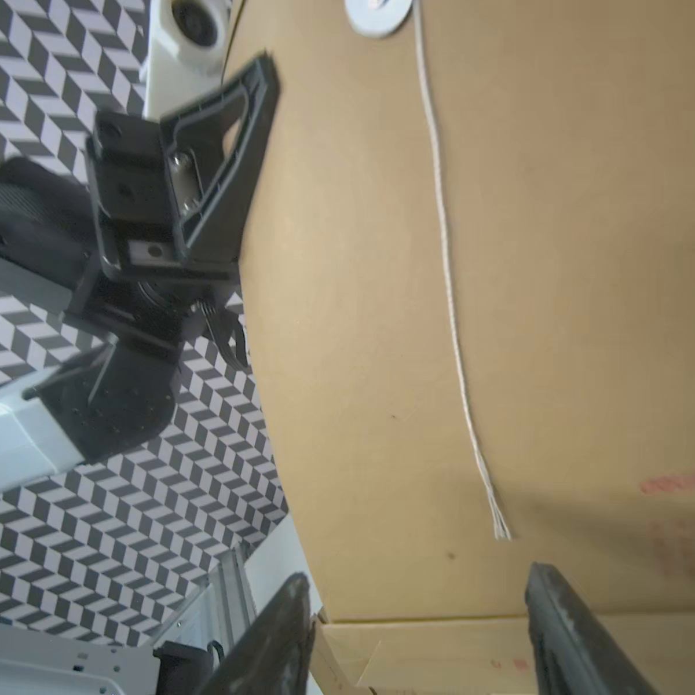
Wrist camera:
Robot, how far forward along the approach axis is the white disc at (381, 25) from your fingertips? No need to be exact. Along the tool axis, the white disc at (381, 25) sits beyond the tool tip by 0.09 meters.
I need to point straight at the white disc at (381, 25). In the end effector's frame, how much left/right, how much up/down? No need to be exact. The in-plane displacement from the gripper axis to the white disc at (381, 25) amounts to 0.01 meters to the left and 0.12 meters up.
